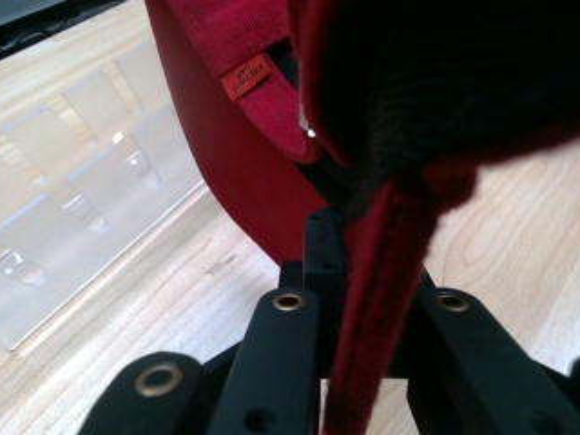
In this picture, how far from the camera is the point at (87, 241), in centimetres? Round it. 22 cm
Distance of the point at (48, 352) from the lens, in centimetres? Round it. 21 cm
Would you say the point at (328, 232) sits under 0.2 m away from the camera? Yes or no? Yes
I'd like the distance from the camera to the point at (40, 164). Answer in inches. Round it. 10 in
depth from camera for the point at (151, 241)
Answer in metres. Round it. 0.25 m
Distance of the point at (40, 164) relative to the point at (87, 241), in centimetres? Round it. 7 cm
